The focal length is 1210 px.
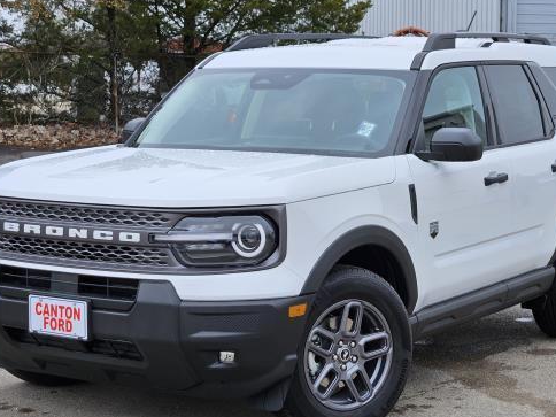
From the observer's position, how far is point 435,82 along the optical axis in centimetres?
617

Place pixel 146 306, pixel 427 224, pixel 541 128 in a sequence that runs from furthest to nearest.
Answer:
pixel 541 128 > pixel 427 224 > pixel 146 306

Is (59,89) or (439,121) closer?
(439,121)

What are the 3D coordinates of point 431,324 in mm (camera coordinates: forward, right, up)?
(5889, 749, -566)

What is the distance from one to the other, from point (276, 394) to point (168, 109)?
2.22 meters

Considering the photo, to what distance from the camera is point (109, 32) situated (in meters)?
23.4

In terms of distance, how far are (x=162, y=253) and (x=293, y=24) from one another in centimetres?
1971

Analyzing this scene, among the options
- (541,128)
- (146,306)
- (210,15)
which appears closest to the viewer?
(146,306)

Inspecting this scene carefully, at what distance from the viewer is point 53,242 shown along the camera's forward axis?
515 cm

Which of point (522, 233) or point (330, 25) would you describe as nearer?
point (522, 233)

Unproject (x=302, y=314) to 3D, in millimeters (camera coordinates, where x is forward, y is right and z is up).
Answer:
(4922, 101, -431)

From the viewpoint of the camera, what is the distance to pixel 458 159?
5.69 meters

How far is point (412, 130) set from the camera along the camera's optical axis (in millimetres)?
5864

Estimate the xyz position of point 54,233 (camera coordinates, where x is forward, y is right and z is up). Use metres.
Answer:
(5.10, -0.94, -0.11)

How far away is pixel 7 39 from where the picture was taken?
73.9 ft

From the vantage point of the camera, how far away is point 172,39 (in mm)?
23631

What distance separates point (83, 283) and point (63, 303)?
117 mm

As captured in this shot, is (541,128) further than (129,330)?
Yes

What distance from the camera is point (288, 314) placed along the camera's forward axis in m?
4.86

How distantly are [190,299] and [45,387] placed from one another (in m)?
1.66

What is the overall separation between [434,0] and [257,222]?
28.6 metres

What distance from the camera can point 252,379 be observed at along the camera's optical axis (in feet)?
16.1

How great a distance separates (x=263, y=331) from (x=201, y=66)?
8.27 feet
